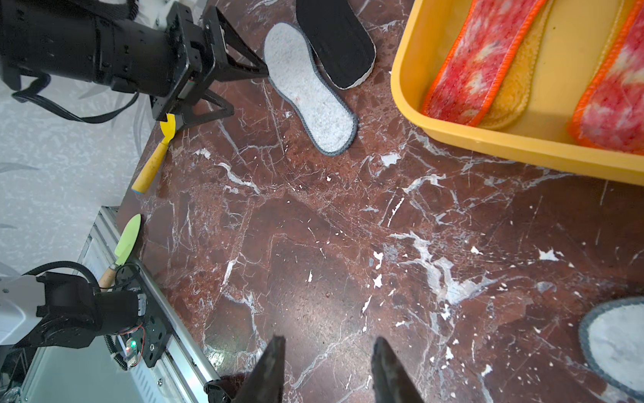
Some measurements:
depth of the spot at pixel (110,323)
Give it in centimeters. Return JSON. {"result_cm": 40.8}
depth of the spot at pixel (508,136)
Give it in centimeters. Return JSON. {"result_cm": 16.9}
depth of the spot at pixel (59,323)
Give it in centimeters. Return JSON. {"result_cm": 34.5}
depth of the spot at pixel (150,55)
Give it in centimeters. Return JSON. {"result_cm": 23.3}
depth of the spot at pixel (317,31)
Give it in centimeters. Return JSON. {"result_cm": 36.6}
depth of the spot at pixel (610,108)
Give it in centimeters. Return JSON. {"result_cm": 18.4}
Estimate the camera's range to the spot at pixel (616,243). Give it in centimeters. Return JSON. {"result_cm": 18.5}
